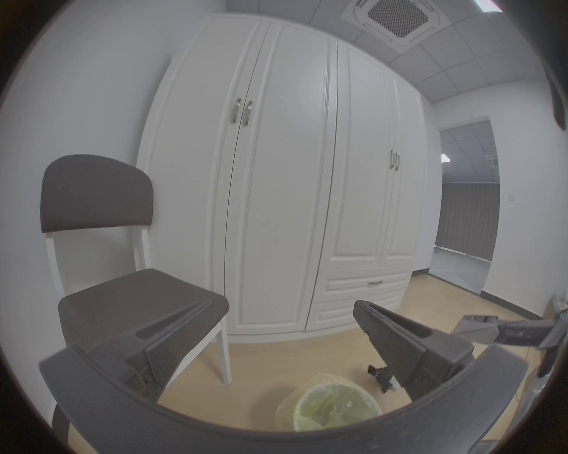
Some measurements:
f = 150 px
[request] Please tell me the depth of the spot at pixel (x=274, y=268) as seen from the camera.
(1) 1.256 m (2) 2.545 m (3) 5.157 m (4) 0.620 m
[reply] 4
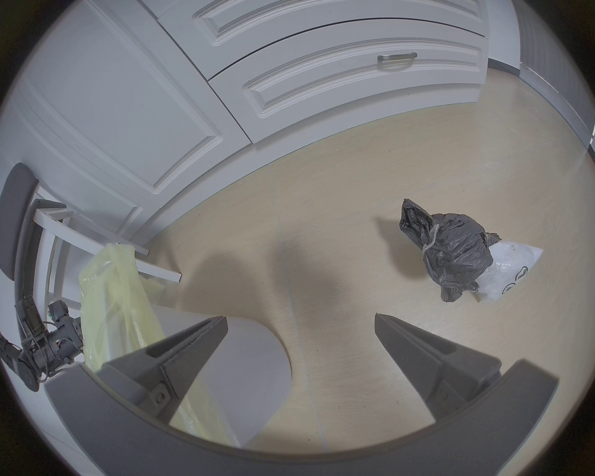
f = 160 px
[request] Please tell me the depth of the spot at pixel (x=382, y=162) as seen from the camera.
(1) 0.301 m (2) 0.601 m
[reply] 1
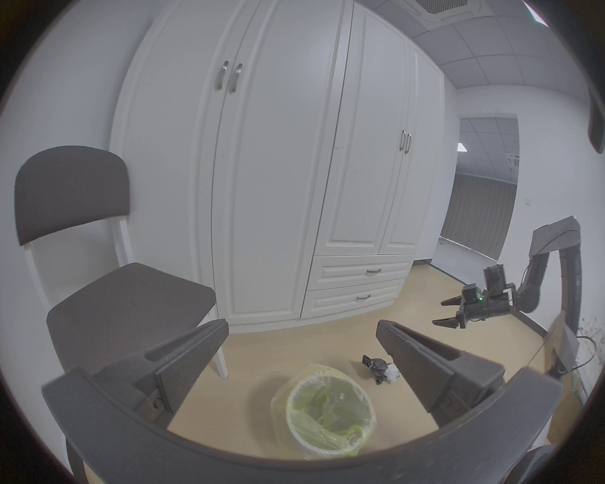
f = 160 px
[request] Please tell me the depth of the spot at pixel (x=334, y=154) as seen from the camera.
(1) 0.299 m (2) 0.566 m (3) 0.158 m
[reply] 2
